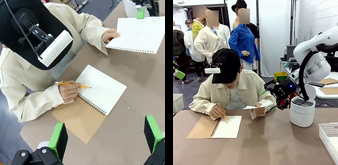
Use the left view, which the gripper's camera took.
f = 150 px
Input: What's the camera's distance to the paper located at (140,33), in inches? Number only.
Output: 17.3
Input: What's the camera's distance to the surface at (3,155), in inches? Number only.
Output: 60.4
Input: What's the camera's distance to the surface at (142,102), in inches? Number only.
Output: 20.6
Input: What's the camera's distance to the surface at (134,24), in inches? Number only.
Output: 18.4
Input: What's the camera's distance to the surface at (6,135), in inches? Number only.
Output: 63.7
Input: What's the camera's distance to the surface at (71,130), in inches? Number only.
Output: 22.4
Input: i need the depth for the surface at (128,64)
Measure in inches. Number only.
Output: 23.4
